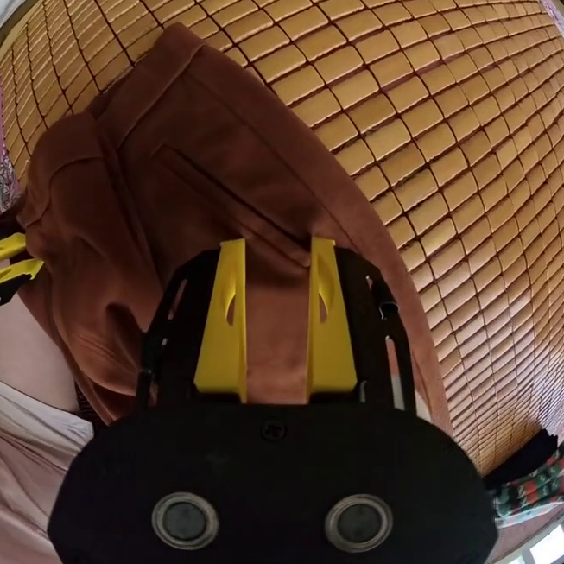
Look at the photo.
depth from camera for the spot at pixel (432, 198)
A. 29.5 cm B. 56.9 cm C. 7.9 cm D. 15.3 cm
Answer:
D.
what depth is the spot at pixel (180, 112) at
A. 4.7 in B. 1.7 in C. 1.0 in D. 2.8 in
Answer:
A.
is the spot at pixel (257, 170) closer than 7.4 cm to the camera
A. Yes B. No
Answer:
B.
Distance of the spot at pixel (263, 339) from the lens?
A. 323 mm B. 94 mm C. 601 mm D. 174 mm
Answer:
D.
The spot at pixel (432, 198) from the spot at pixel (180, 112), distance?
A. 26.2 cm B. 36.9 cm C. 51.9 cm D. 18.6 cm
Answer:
D.
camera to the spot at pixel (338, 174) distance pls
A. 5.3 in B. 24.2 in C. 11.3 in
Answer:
A.
